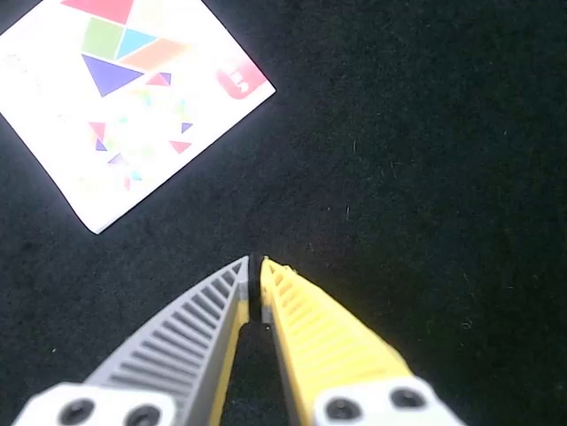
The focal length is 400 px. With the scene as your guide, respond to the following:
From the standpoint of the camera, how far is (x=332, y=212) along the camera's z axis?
0.17m

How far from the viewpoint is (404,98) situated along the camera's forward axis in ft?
0.57

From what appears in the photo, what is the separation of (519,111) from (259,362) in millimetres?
154

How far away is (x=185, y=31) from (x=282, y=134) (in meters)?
0.06

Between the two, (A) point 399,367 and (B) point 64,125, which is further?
(B) point 64,125

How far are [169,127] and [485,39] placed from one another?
14.2 cm

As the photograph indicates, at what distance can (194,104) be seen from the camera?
17.6cm

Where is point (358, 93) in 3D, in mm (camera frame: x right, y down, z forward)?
(37, -50, 175)

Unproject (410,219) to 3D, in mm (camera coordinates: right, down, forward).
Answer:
(58, 5, 171)

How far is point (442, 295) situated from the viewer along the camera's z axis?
16.9 cm

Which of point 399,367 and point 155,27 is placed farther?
point 155,27

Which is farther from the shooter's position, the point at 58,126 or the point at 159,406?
the point at 58,126

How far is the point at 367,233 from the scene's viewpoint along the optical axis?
0.17m

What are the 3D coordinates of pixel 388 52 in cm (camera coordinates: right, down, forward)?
(5.0, -6.8, 17.6)

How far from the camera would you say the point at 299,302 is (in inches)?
4.52

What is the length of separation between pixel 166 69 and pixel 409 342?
15.6 cm

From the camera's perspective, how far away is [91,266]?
17.3 cm

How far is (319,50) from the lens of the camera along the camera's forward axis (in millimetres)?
177

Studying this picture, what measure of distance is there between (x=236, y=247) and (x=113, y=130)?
0.07 metres

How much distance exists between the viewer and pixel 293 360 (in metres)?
0.09

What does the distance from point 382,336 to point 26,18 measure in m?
0.21
